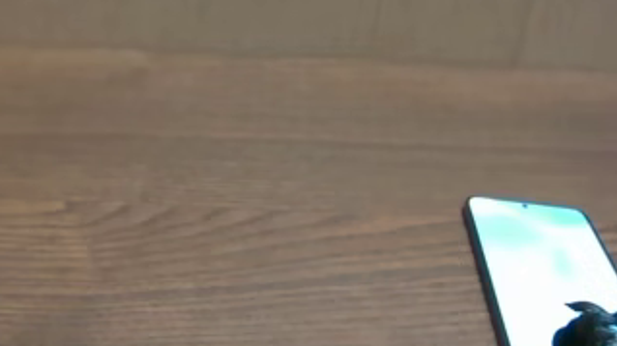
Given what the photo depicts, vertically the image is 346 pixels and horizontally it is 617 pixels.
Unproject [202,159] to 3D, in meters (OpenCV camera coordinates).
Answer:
(-0.077, -0.010, 0.444)

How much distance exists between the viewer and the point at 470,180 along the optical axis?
46.7 centimetres

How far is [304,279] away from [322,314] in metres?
0.027

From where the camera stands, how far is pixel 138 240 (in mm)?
362

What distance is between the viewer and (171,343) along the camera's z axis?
30.6cm

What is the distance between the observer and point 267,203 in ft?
1.351

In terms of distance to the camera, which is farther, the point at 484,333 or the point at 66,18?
the point at 66,18

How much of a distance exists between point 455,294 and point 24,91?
14.53 inches

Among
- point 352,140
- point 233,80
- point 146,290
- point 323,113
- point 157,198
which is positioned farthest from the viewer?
point 233,80

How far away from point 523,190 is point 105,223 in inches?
11.31

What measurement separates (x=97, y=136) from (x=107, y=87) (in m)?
0.081

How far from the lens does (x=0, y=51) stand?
55.8 cm

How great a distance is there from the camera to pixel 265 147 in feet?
1.542

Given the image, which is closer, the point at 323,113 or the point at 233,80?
the point at 323,113

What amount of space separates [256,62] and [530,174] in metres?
0.260

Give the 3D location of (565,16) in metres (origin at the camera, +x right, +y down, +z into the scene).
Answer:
(0.246, -0.153, 0.643)

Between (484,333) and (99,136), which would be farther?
(99,136)

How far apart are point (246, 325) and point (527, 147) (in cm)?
29.7

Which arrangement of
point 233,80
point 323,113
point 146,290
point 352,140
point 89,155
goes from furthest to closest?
point 233,80 → point 323,113 → point 352,140 → point 89,155 → point 146,290

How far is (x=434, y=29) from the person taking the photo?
0.631 metres

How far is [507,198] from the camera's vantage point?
45.4 cm

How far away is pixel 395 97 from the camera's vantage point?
1.862 feet

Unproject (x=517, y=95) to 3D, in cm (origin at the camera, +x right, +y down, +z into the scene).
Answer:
(18.6, -7.1, 60.0)
